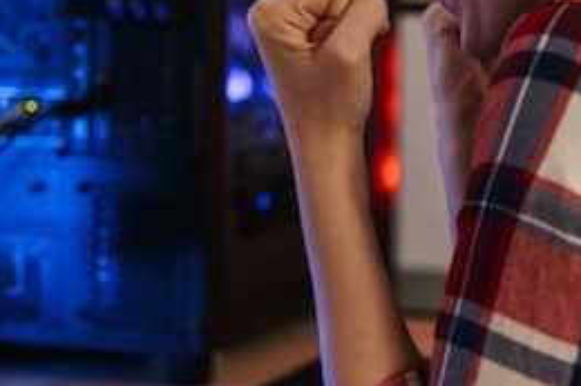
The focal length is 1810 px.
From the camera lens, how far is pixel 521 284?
2.64 ft

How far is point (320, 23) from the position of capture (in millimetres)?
1003

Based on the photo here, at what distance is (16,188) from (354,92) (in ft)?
2.35

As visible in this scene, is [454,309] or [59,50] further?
[59,50]

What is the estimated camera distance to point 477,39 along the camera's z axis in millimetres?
991

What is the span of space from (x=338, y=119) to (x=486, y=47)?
96 mm

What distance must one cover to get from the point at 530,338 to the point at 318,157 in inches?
7.4

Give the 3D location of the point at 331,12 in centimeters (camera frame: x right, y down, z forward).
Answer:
(2, -10, 101)

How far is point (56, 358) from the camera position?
168 cm

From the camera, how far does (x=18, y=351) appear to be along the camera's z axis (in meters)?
1.69

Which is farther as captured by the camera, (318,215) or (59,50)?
(59,50)

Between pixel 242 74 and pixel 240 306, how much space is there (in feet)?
0.71

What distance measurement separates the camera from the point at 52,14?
5.20 feet

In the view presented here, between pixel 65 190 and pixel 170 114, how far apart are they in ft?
0.40

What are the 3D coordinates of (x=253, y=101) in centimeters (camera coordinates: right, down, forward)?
(-3, -9, 172)

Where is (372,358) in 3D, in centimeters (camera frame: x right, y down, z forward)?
(4, 8, 90)

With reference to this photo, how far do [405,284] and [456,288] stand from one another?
1276mm

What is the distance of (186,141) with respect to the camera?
1570 millimetres

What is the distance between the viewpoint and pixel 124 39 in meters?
1.57

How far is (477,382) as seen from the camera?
0.82m
